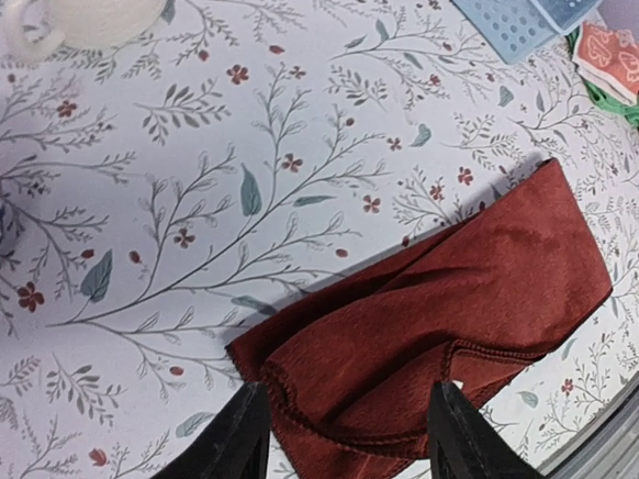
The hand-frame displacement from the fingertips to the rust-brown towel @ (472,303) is 0.088 m to the right, 0.081 m down and 0.136 m forward.
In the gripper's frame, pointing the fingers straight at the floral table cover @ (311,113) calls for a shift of 0.028 m to the left and 0.036 m up.
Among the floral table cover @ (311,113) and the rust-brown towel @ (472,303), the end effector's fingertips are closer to the rust-brown towel.
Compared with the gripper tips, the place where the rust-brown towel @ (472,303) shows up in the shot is higher.
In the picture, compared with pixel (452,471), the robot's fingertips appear higher.
